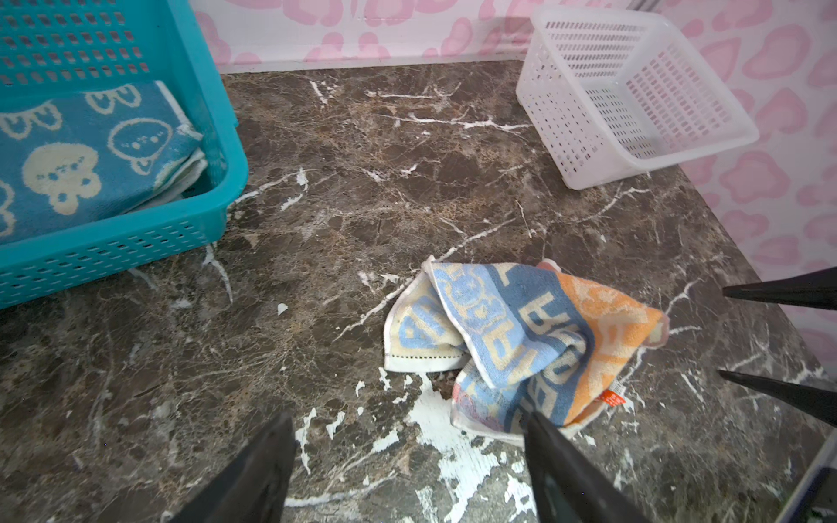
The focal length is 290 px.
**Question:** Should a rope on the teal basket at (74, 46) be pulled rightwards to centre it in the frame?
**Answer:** yes

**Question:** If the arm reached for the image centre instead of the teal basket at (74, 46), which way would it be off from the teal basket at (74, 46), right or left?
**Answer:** right

